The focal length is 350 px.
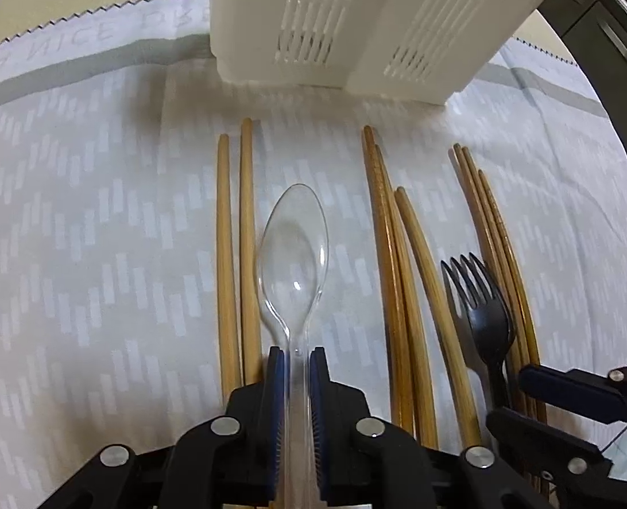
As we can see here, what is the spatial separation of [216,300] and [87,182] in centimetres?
8.1

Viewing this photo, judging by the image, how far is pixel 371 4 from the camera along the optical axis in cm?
11.5

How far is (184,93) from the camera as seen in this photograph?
0.15 metres

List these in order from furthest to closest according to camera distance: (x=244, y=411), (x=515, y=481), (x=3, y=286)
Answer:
(x=3, y=286), (x=244, y=411), (x=515, y=481)

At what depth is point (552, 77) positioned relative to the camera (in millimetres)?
245

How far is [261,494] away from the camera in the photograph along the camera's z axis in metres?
0.06

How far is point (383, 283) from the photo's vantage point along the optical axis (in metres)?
0.15

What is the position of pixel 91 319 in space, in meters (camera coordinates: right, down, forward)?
(-0.088, 0.025, 0.118)

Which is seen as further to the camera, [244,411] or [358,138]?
[358,138]

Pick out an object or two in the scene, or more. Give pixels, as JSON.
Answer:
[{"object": "clear plastic spoon", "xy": [293, 252]}]

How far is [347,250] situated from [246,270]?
4.3 cm

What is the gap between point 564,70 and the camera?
0.26 m

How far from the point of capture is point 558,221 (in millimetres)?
188

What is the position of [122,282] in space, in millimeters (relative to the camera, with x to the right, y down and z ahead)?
(-76, 10, 125)

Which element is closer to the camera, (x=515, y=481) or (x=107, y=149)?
(x=515, y=481)

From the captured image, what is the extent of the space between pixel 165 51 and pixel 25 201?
10.8 cm

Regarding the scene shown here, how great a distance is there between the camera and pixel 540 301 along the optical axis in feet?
0.55

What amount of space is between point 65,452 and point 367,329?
138 millimetres
